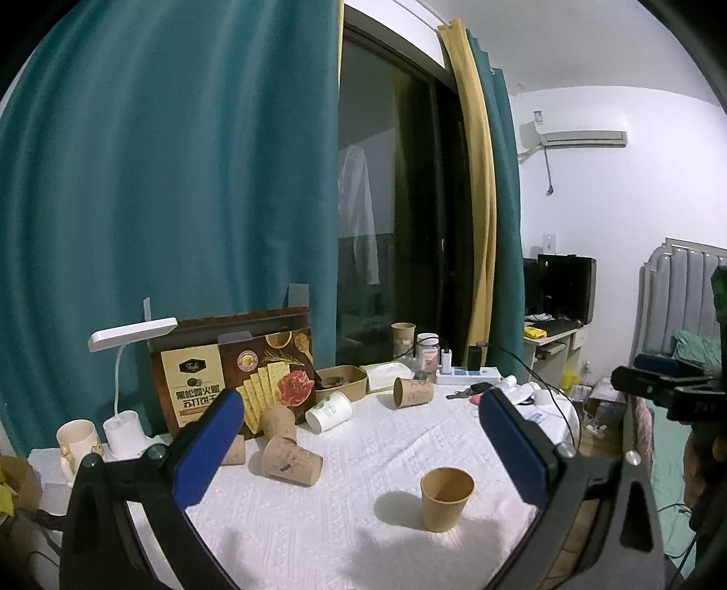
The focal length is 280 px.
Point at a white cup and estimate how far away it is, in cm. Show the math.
Position in the image: (334, 408)
Edge pixels: (307, 422), (349, 400)
Apparent size = sqrt((349 - 307)**2 + (422 - 400)**2) = 47 px
Actual size ~ 10.1 cm
Depth = focal length * actual size / apparent size = 280 * 10.1 / 47 = 60.2 cm
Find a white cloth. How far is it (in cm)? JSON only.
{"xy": [354, 191], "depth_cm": 139.5}
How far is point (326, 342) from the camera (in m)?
0.731
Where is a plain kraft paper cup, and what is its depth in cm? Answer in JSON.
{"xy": [448, 488], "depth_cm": 32.0}
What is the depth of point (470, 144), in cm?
106.2
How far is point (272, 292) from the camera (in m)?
0.646
